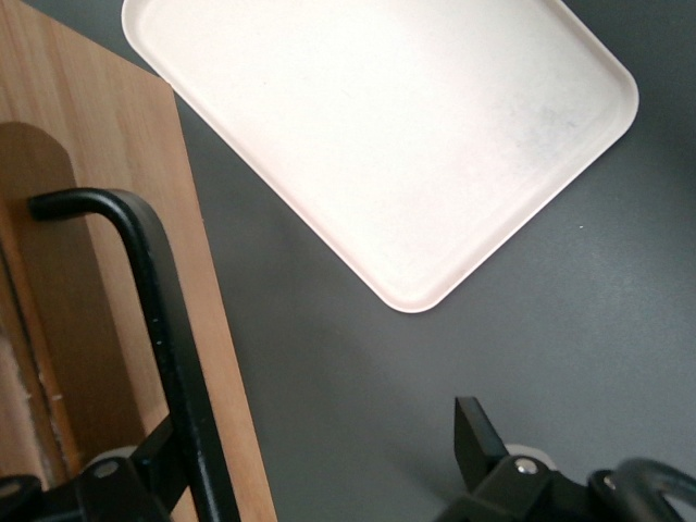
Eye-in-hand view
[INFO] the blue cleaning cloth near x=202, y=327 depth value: Not visible.
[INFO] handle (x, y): x=163, y=315
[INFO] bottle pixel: Can't see any bottle.
